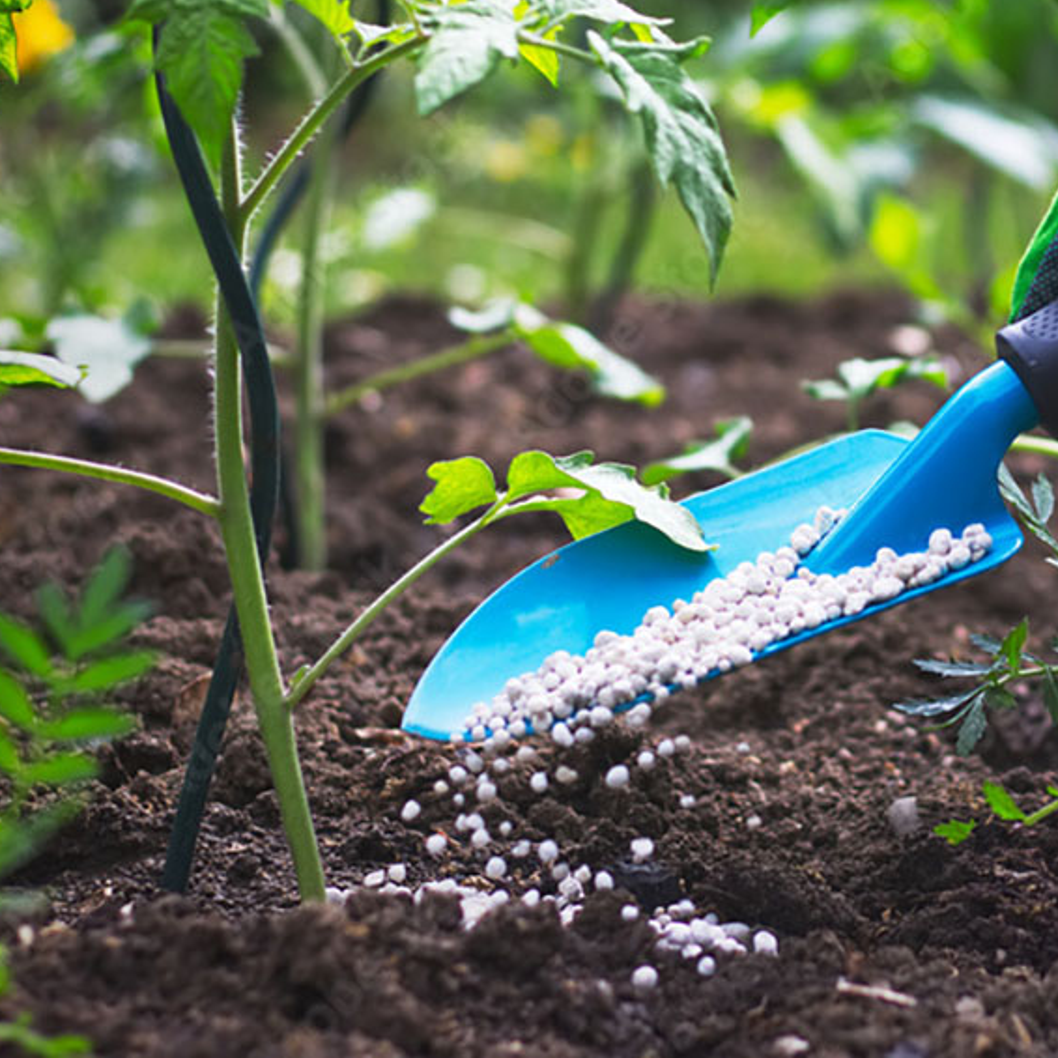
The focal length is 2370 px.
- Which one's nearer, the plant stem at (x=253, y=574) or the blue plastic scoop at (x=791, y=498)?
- That's the plant stem.
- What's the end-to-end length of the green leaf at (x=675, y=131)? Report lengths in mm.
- close to 68 millimeters
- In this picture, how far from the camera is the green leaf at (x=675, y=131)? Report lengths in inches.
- Maybe 25.9 inches.
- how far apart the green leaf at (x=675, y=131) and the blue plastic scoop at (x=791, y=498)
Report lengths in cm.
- Roughly 18.7 centimeters in a straight line.
